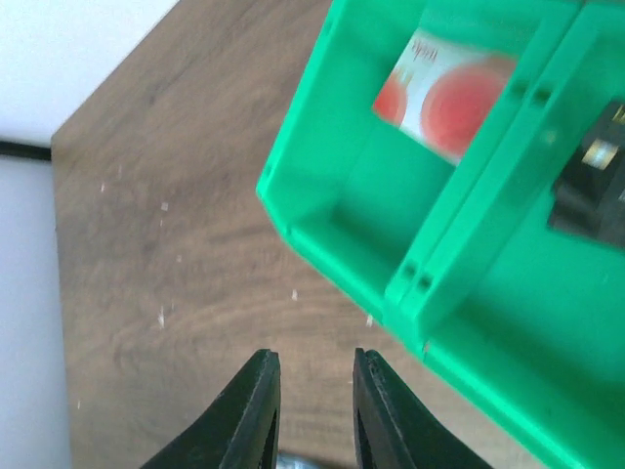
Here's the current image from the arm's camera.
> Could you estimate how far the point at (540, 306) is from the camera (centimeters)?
21.2
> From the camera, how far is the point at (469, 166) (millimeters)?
165
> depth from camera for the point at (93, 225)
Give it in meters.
0.605
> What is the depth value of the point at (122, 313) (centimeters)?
53.7
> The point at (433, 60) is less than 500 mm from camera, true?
yes
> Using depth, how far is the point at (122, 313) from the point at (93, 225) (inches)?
6.5
